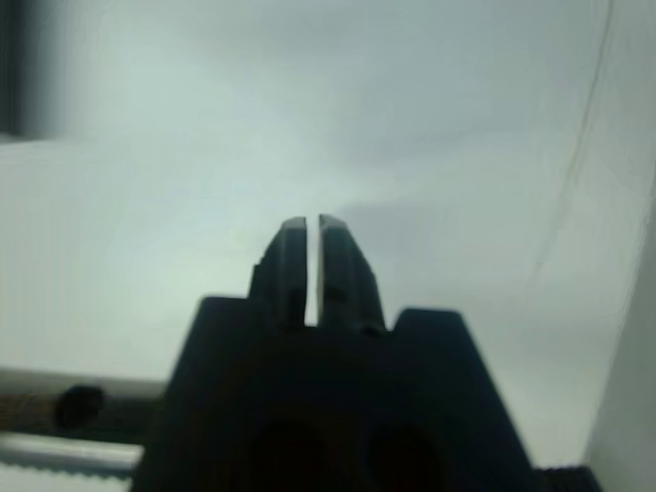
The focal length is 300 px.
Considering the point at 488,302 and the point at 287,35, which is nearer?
the point at 287,35

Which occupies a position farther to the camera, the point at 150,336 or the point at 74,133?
the point at 150,336

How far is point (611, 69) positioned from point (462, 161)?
0.296 ft

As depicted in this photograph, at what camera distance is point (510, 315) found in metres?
0.213

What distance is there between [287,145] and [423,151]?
7.2cm

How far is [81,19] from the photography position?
0.398ft

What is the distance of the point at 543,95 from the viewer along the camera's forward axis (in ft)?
0.506

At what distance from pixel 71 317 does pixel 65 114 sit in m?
0.117

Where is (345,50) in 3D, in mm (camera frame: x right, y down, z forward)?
(15, -89, 135)

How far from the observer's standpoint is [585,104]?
0.519ft

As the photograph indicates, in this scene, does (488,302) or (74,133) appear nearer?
(74,133)

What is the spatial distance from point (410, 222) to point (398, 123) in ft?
0.183

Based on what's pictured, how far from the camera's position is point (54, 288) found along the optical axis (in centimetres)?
17.2

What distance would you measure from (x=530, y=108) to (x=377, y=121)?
0.270 ft

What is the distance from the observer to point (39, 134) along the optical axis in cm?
13.8

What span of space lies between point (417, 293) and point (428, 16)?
149mm

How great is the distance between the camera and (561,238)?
0.192 meters

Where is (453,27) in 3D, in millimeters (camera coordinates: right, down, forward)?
(64, -101, 136)

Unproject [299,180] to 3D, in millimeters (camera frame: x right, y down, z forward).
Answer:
(-7, -36, 160)

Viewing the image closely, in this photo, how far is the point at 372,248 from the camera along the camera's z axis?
0.180 meters

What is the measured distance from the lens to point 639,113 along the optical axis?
0.163m
